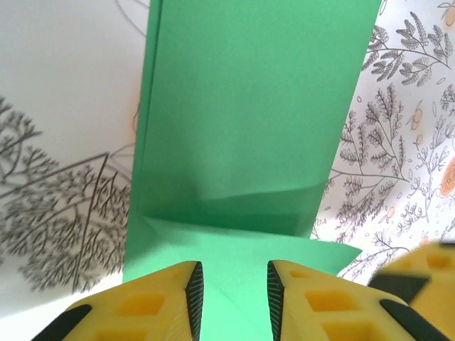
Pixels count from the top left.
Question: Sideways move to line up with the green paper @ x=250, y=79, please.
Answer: Right: 0.6 centimetres.

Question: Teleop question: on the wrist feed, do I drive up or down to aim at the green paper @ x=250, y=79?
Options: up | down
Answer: up

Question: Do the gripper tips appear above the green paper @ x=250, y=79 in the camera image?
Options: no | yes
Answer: no

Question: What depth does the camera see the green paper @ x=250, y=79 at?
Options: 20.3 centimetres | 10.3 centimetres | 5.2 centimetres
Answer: 10.3 centimetres

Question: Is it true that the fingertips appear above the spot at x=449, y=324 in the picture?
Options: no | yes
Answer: yes

